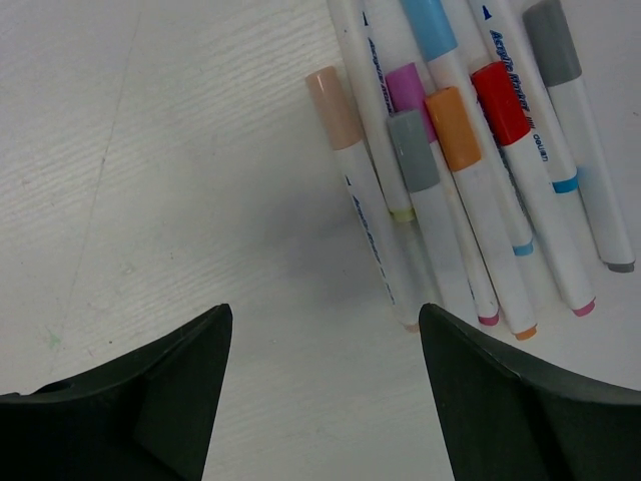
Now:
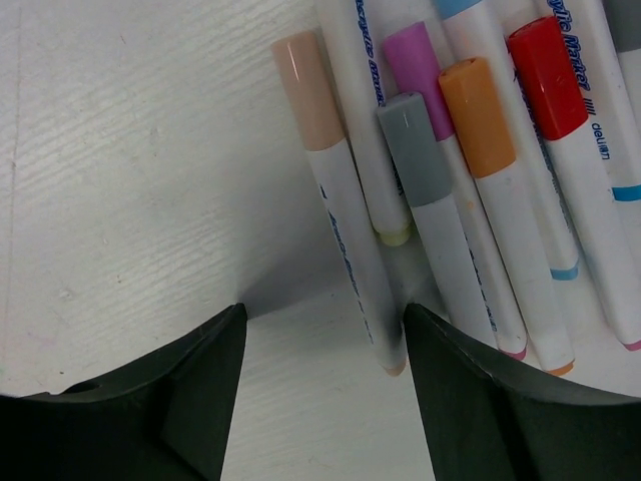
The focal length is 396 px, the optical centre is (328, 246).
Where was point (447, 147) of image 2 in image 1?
[433, 149]
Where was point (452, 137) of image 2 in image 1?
[435, 142]
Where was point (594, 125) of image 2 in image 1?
[535, 136]
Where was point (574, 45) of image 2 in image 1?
[516, 80]
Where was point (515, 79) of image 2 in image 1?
[477, 102]
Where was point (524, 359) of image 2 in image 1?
[497, 324]
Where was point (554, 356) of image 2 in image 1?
[521, 320]
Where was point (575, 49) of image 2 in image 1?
[517, 83]
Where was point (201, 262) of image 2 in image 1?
[241, 241]
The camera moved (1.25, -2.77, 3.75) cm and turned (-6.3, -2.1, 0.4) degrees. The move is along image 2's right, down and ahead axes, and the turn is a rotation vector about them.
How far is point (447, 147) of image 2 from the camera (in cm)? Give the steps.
Match in image 1: (433, 149)
Lens distortion: small
With the camera's turn undone = (433, 149) rotated by (6.3, 2.1, -0.4) degrees = (452, 99)
Shift in y = 99 - 147 = -48 px
Pixels from centre = 99 - 246 = -147 px
Depth = (focal length × move down - pixels from centre × move ahead) / shift = (396 × (-2.77) - (-147) × 3.75) / (-48) = (-1096.92 - (-551.25)) / (-48) = -545.67 / (-48) = 11.4 cm
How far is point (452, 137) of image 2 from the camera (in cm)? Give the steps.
Match in image 1: (435, 142)
Lens distortion: small
With the camera's turn undone = (435, 142) rotated by (6.3, 2.1, -0.4) degrees = (454, 92)
Shift in y = 92 - 137 = -45 px
Pixels from centre = 92 - 246 = -154 px
Depth = (focal length × move down - pixels from centre × move ahead) / shift = (396 × (-2.77) - (-154) × 3.75) / (-45) = (-1096.92 - (-577.5)) / (-45) = -519.42 / (-45) = 11.5 cm
